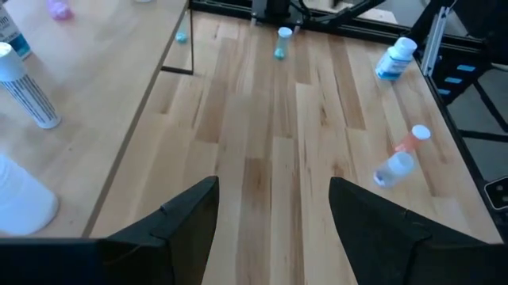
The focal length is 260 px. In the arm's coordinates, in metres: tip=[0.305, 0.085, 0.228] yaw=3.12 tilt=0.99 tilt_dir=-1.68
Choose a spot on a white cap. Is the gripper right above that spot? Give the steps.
White cap: at (421, 131)
Going straight down, the gripper lands at: (236, 281)
Offset right in the picture ≈ 0.283 m
Offset up in the picture ≈ 0.214 m
Picture right, in the arm's axes = (cos(yaw), sin(yaw)) = (cos(3.12), sin(3.12)) = (-1.000, 0.022)
Picture up, in the arm's axes = (-sin(yaw), cos(yaw)) = (-0.022, -1.000)
Move = offset right × picture right + offset up × picture up = 0.283 × (-1.000, 0.022) + 0.214 × (-0.022, -1.000) = (-0.288, -0.208) m
Goal = tip + move = (0.305, 0.085) + (-0.288, -0.208) = (0.017, -0.123) m
Distance to move = √((-0.288)² + (-0.208)²) = 0.355 m
Lined up (within 0.02 m)? 0.355 ≥ 0.02, so no
